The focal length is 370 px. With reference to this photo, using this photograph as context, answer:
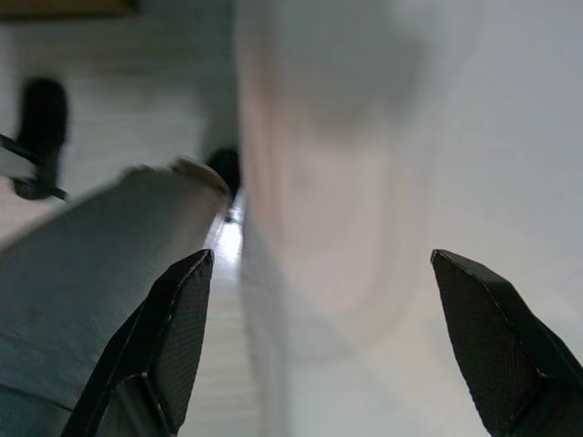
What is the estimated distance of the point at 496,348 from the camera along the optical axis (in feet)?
0.259

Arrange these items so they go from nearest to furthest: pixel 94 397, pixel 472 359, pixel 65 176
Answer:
pixel 94 397 < pixel 472 359 < pixel 65 176

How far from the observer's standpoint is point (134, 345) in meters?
0.071

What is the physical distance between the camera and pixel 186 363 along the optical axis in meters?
0.084

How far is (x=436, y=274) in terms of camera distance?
11.2cm

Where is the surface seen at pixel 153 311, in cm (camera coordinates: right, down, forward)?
(-2.9, 2.1, 7.8)

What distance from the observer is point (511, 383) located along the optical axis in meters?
0.073

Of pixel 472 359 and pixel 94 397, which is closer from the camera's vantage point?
pixel 94 397

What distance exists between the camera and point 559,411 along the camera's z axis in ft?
0.221

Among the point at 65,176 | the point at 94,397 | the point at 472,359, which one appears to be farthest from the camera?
the point at 65,176

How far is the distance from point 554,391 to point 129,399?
7.6 centimetres

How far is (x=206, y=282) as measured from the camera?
0.343 ft

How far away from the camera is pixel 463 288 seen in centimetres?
9.5

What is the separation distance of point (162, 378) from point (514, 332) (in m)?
0.070

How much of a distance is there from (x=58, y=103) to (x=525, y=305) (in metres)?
0.702

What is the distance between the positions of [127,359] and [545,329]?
83mm

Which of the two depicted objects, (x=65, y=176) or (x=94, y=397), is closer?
(x=94, y=397)

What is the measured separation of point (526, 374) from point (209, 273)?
0.261 ft

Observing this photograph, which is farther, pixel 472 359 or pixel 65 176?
pixel 65 176

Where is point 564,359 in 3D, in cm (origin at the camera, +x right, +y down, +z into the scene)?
(5.1, 2.7, 6.9)

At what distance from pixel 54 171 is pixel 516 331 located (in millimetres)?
677

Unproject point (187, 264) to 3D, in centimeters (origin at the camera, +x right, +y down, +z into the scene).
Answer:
(-2.8, 1.4, 9.9)

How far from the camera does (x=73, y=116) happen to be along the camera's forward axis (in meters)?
0.614
